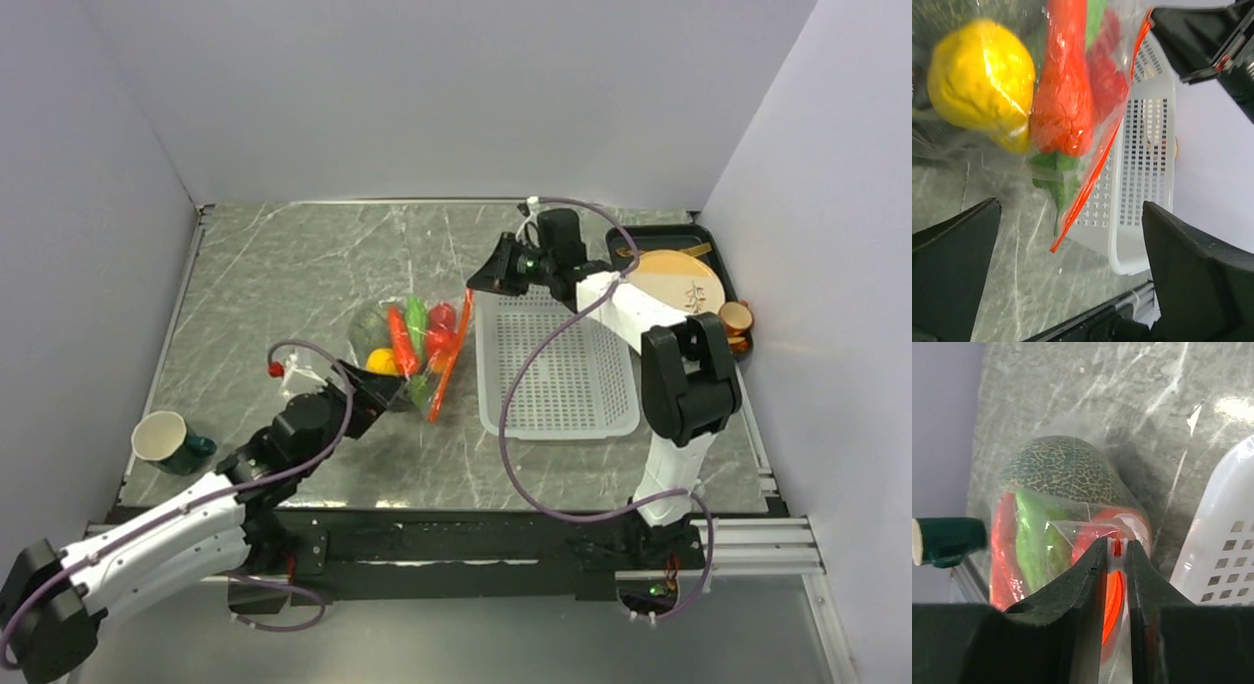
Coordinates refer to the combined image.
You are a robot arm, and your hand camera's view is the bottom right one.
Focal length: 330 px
what depth is the dark green round fruit located at column 1059, row 469 at
Roughly is fine.
0.25 m.
Which one is more in the foreground, the spot at pixel column 1200, row 452 or the spot at pixel column 1038, row 420?
The spot at pixel column 1200, row 452.
From the dark green round fruit located at column 1059, row 469, how far is the spot at pixel column 933, row 441? Roughly is fine.
0.53 m.
What's the distance from my viewpoint to the spot at pixel column 933, row 441? Roughly is fine.
0.69 m.
Please report the distance between the lens and the spot at pixel column 1067, row 474. Roughly is fine.
0.25 m.
